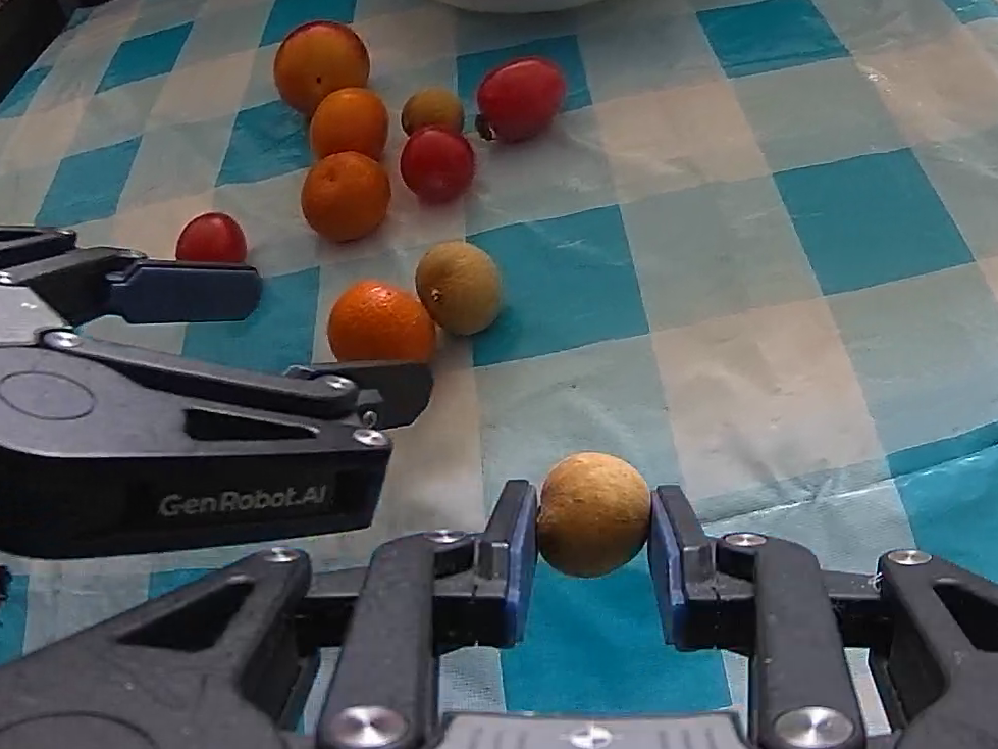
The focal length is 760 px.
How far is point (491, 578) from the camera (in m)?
0.099
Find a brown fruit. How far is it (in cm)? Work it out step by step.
Location: (595, 498)
Edges: (593, 453), (593, 577)
Size in pixels = 577 − 453 = 124 px
True size ≈ 2.3 cm
Depth = focal length × true size ÷ size in pixels = 760 × 2.3 ÷ 124 = 14.1 cm
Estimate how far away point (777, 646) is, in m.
0.072
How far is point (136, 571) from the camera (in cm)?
20.2
